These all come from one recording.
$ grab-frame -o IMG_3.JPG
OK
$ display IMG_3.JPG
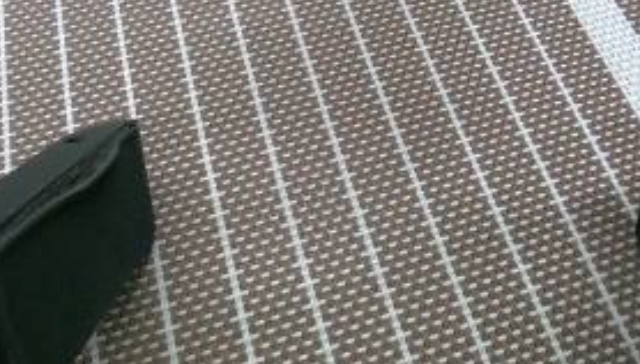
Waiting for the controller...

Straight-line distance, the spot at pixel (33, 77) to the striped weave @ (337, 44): 6.6 cm.
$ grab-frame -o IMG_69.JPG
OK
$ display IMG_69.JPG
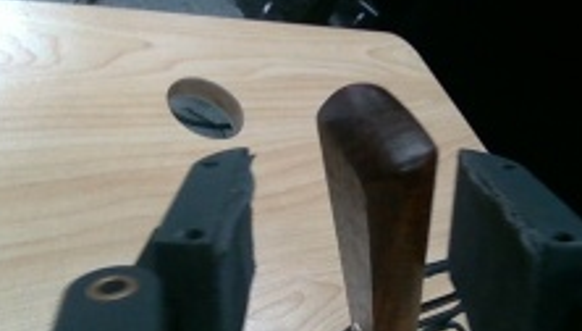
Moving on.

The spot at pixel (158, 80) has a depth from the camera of 35.5 cm.
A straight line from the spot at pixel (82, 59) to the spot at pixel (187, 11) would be 127.4 cm long.
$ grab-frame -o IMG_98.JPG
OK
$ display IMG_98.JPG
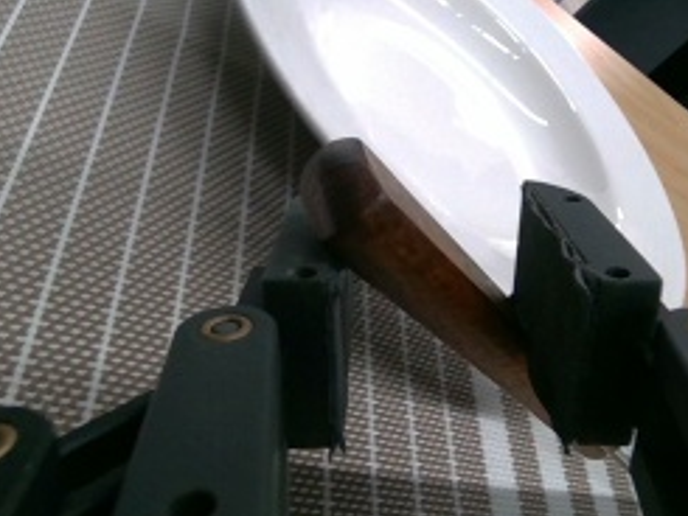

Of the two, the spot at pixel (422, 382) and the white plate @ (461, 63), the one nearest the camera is the spot at pixel (422, 382).
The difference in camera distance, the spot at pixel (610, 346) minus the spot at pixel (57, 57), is -7.5 cm.
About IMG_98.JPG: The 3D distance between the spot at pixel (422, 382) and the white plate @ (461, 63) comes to 16.3 cm.
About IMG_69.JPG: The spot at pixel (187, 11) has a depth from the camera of 155.5 cm.
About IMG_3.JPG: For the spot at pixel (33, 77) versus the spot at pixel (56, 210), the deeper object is the spot at pixel (33, 77).
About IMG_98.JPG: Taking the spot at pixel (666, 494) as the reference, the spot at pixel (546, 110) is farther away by 20.1 cm.
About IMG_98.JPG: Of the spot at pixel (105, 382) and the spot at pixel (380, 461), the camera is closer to the spot at pixel (105, 382).
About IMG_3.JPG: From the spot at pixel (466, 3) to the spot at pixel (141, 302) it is 9.3 cm.
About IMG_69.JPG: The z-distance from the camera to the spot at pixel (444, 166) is 44.0 cm.
